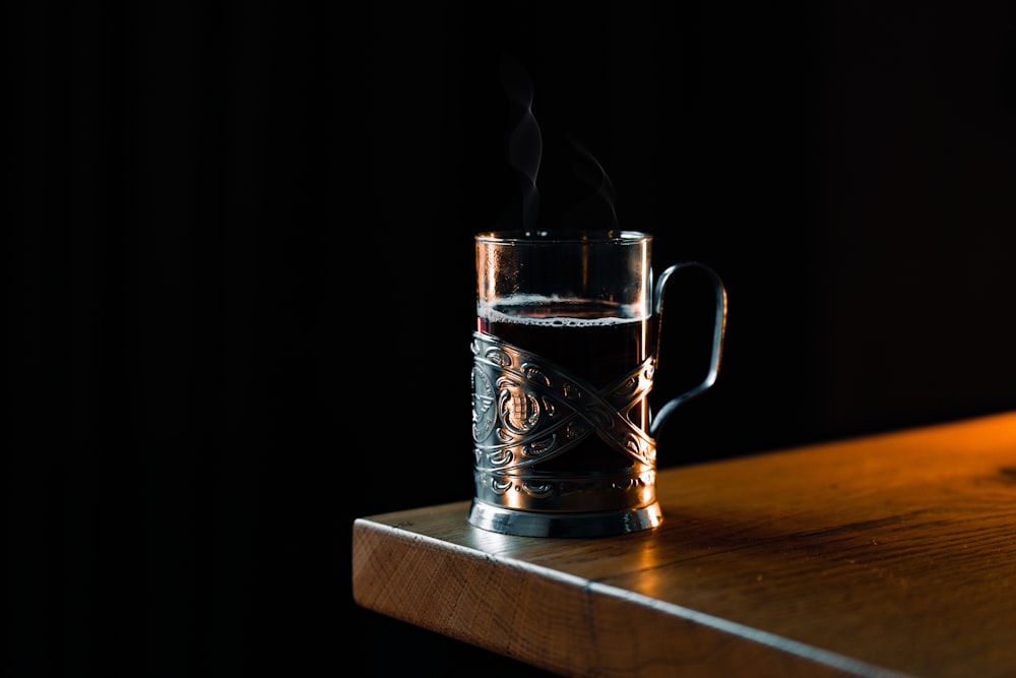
> The spot at 557,292 — depth?
approximately 0.696 metres
> Does the spot at 213,193 appear closer to the camera than the spot at 514,363 in this picture? Answer yes or no.
no
> Compared with the mug handle, is the spot at 154,577 farther from the camera? Answer yes or no.
yes
> how far is it the glass mug near 569,380 to the mug handle near 716,339
approximately 0.075 metres
> How far apart are the metal holder base near 563,520 and the spot at 213,193 in real space, point to point?
approximately 0.368 metres
> How far apart are the spot at 514,363 and the spot at 154,577 in real space, point to point?
approximately 0.353 metres
> How far is the glass mug from me, looking through this camera?
approximately 0.687 metres
> Give me the range from the camera to the metal holder base.
approximately 0.690 metres
